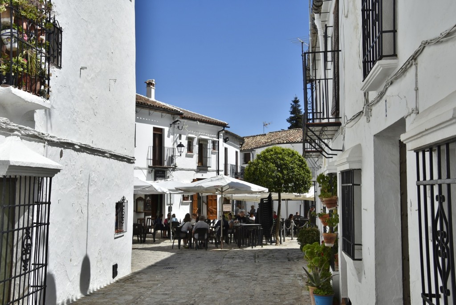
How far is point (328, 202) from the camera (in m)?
8.10
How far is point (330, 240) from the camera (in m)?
7.68
